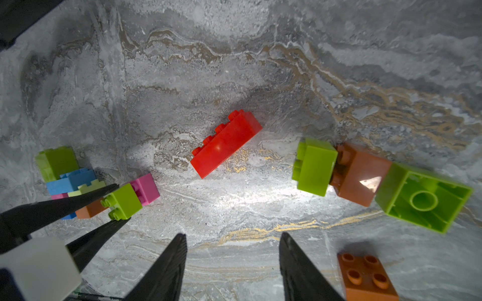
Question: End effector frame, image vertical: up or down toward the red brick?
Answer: It has to go up to point at the red brick.

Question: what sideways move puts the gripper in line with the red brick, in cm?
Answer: About 0.8 cm left.

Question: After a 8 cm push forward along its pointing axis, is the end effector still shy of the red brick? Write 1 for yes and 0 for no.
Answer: 0

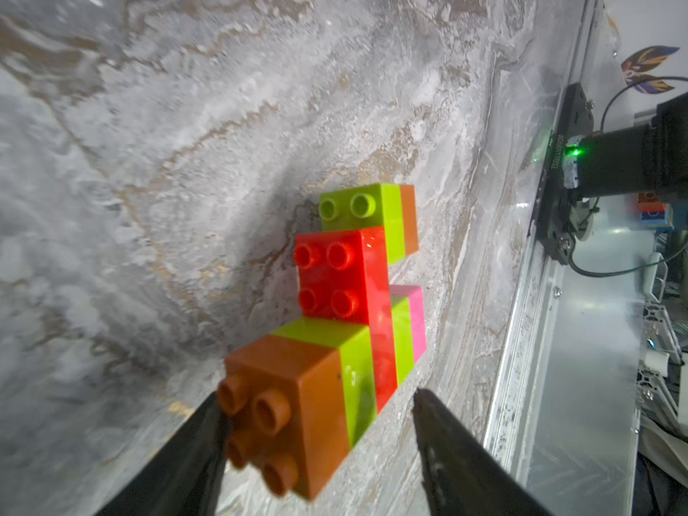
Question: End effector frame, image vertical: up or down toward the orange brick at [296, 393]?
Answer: It has to go up to point at the orange brick at [296, 393].

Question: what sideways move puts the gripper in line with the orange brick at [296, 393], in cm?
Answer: About 0.7 cm left.

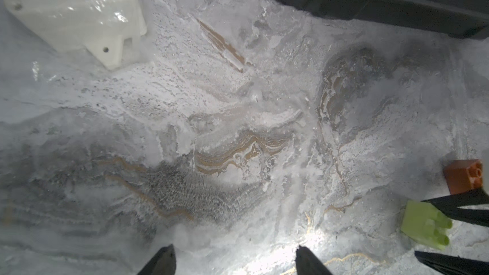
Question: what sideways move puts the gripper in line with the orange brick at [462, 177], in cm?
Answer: About 24.8 cm right.

